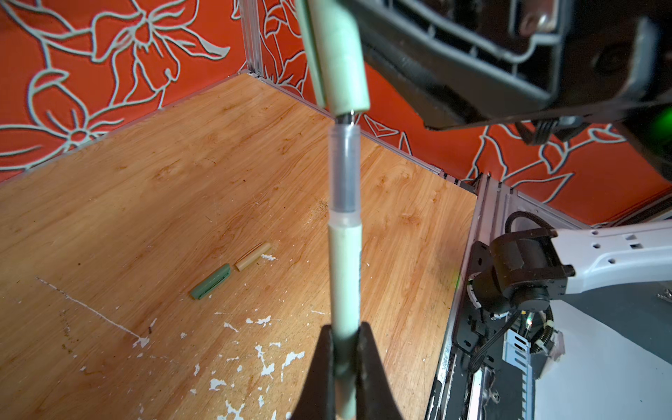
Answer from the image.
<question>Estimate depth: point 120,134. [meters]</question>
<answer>0.477 meters.</answer>
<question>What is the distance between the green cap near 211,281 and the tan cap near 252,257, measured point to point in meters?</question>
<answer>0.063 meters.</answer>
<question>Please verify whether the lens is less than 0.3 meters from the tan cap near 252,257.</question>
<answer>No.</answer>
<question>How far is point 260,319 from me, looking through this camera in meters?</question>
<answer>0.329 meters.</answer>
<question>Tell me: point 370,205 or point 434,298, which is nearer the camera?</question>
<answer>Point 434,298.</answer>
